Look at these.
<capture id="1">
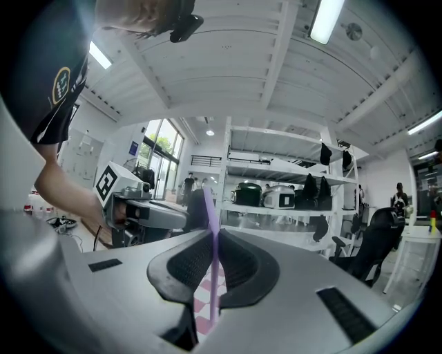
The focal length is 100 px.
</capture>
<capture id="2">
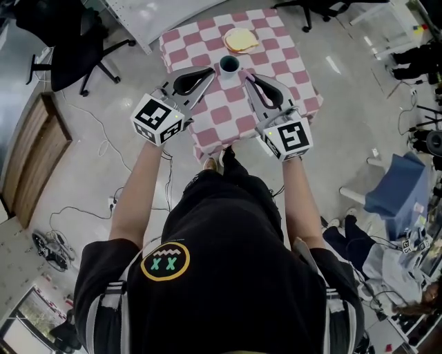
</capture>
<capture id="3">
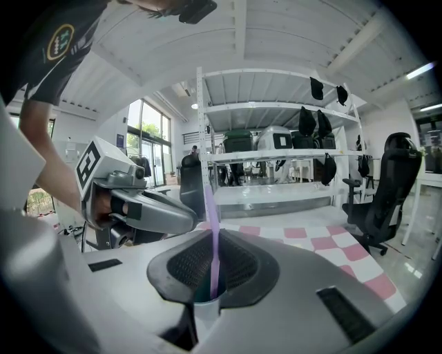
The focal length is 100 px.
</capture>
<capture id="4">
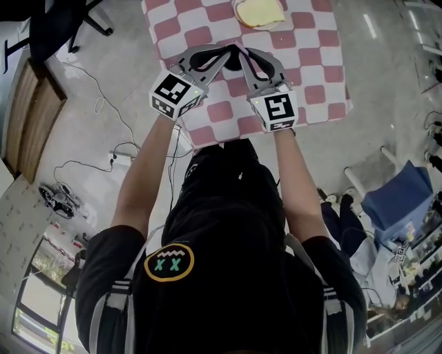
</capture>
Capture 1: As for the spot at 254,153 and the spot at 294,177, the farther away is the spot at 254,153.
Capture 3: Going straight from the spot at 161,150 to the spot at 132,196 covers 6.05 m.
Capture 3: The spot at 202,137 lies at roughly 0.82 m from the camera.
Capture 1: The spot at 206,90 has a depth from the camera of 1.56 m.
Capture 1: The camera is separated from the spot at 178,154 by 6.24 m.
